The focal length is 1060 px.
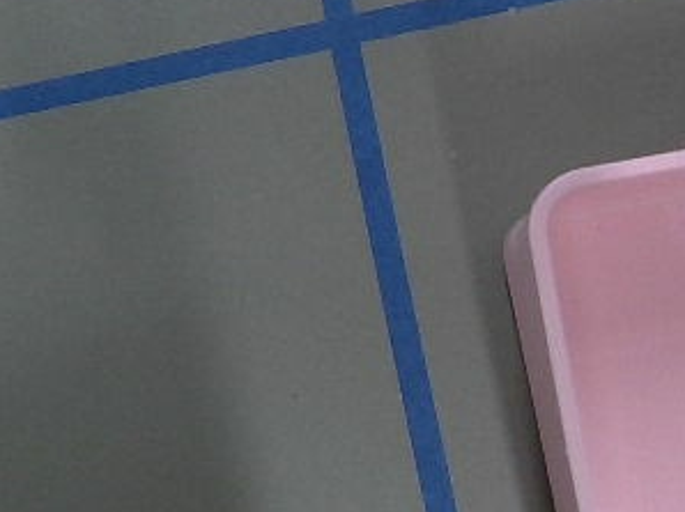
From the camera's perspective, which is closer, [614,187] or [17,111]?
[614,187]

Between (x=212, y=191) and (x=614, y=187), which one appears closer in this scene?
(x=614, y=187)

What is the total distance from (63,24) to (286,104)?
0.270 ft

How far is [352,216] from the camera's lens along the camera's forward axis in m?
0.358

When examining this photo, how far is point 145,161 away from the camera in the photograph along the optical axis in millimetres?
357

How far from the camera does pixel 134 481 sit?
0.357 metres

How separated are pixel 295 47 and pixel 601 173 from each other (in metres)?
0.138

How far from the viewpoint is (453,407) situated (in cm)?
35.9

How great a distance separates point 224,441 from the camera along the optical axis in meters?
0.358

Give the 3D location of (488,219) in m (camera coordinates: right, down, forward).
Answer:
(0.048, -0.012, 0.358)

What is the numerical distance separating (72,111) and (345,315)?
0.116 meters

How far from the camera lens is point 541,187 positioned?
359mm

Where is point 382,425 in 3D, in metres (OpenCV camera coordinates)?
(0.013, 0.056, 0.358)

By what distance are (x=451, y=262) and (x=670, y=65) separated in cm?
9.7

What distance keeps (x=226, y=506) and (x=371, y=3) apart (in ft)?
0.576

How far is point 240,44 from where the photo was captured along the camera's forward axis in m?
0.357

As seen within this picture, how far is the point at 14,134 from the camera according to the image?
1.168 feet

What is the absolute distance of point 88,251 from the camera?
0.357 metres

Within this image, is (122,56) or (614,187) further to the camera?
(122,56)

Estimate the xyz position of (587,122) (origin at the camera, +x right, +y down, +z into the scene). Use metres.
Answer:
(0.081, -0.044, 0.358)

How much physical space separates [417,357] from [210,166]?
0.094m
